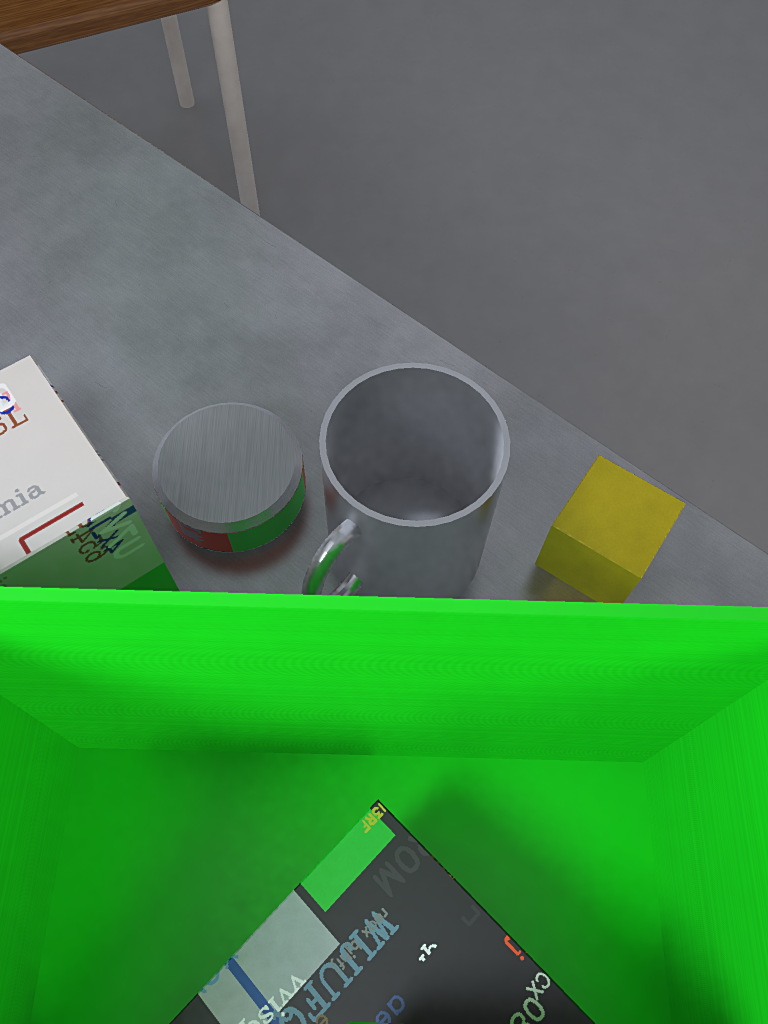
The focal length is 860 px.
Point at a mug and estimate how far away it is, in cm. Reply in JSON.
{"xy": [408, 472], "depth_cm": 51.1}
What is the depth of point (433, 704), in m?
0.348
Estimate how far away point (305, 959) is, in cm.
35.4
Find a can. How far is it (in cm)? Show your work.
Position in the image: (230, 477)
Opposite edges: (200, 409), (263, 544)
Size in the image = sqrt((263 - 200)^2 + (544 - 409)^2) = 149 px
Physical size ≈ 8.7 cm
Distance = focal length * physical size / size in the image = 860 * 8.7 / 149 = 50.2 cm
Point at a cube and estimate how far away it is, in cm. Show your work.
Position in the image: (608, 532)
Opposite edges: (575, 587), (640, 478)
Size in the image = sqrt((640 - 575)^2 + (587 - 478)^2) = 127 px
Physical size ≈ 7.1 cm
Distance = focal length * physical size / size in the image = 860 * 7.1 / 127 = 48.1 cm
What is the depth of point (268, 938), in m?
0.359
